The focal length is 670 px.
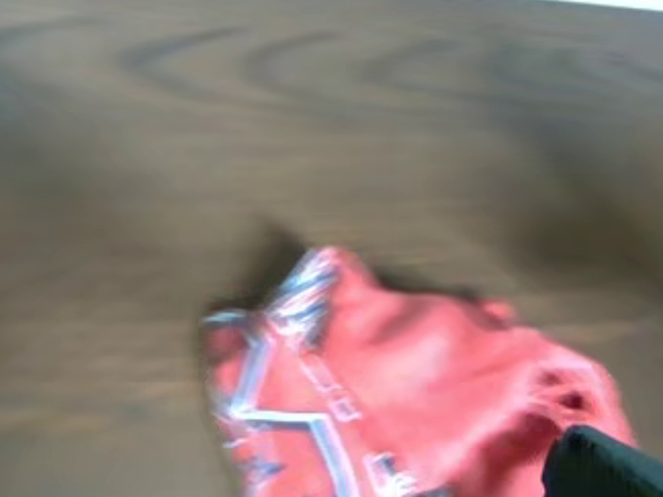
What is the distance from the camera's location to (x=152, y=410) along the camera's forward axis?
1.219 ft

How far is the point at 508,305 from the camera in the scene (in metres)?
0.519

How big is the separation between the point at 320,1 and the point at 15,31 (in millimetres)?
258

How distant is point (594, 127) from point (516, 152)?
0.354 feet

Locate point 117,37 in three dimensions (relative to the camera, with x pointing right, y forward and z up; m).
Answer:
(-0.157, 0.465, 0.155)

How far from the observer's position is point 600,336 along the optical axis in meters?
0.546

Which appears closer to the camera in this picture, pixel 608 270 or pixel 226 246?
pixel 226 246

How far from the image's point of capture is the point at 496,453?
364mm

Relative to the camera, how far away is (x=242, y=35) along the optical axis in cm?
51.7

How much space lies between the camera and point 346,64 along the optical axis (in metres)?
0.553

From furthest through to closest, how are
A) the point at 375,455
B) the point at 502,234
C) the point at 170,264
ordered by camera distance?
the point at 502,234 → the point at 170,264 → the point at 375,455

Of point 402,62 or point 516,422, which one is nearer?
point 516,422

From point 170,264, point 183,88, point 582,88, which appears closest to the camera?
point 170,264

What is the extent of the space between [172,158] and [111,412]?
17.5 cm

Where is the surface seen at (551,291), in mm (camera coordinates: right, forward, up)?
(166, 544, -33)

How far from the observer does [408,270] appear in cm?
49.1

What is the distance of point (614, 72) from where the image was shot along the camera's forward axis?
0.708 meters

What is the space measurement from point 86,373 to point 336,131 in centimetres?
26.4

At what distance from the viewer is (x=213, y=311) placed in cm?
41.2

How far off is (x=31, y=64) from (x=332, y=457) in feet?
1.046

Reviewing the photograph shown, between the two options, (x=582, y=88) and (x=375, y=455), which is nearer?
(x=375, y=455)

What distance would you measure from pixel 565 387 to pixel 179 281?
0.746ft

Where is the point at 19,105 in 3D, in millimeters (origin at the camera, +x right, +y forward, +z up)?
(-205, 409, 94)
